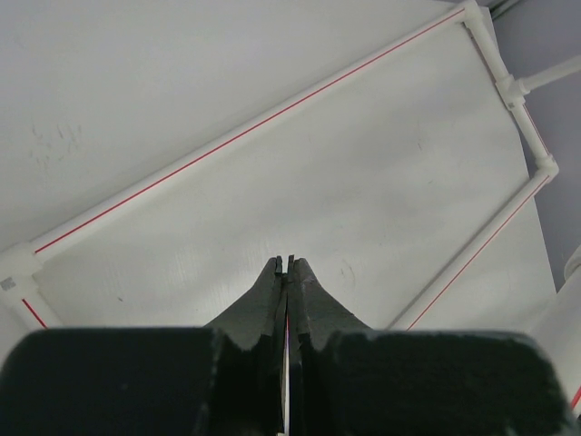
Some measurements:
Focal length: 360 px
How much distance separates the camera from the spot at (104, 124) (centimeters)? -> Around 42.7cm.
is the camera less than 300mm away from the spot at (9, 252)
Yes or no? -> no
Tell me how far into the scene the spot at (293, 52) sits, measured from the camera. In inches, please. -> Depth: 21.4in.
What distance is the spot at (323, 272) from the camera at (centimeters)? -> 52.2cm or so.
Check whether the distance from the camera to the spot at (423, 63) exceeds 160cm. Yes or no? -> no
